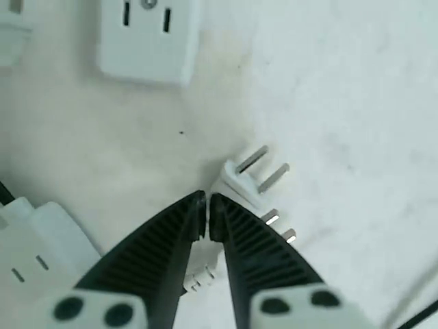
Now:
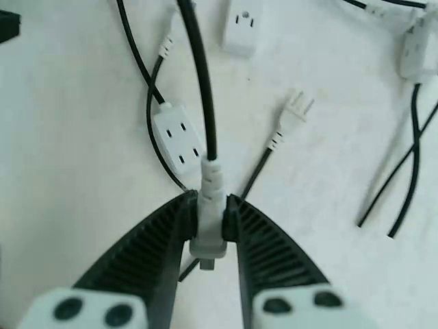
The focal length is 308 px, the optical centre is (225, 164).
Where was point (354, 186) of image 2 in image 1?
[383, 303]
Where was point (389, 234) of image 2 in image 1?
out of view
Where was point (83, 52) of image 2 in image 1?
out of view
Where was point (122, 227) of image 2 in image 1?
out of view
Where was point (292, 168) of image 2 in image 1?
hidden
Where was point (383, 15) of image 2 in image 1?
out of view
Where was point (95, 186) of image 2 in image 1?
out of view
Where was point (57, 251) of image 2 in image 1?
out of view
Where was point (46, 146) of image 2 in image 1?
out of view
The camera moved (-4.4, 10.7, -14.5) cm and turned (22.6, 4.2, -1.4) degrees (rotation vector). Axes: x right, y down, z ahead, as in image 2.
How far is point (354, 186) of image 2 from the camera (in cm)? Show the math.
Same point in image 1: (383, 303)
Lens distortion: small
Corrected for the turn = (383, 303) rotated by (-22.6, -4.2, 1.4) degrees = (395, 487)
Parallax in y = 487 - 186 = 301 px
Pixels from centre = 487 - 164 = 323 px
Depth = (focal length * move down - pixels from centre * move ahead) / parallax = (308 * 10.7 - 323 * (-14.5)) / 301 = (3295.6 - (-4683.5)) / 301 = 7979.1 / 301 = 26.5 cm
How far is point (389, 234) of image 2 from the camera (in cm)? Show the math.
Same point in image 1: out of view, so can't triangulate
Estimated depth: about 26.1 cm
